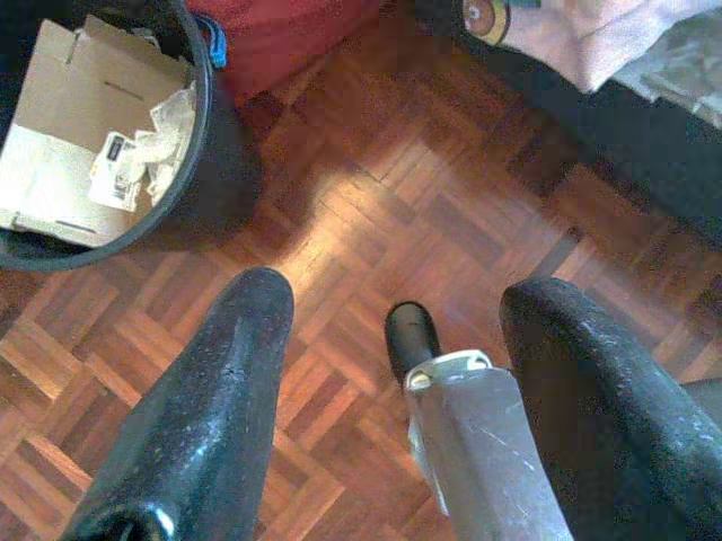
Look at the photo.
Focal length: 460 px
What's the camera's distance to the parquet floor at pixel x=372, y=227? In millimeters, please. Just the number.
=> 655
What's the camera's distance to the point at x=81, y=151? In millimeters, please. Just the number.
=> 513
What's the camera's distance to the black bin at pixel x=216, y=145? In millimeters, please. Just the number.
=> 408
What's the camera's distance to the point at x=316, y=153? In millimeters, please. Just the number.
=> 658
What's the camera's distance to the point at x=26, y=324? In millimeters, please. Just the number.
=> 690
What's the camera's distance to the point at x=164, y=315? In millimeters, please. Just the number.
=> 675
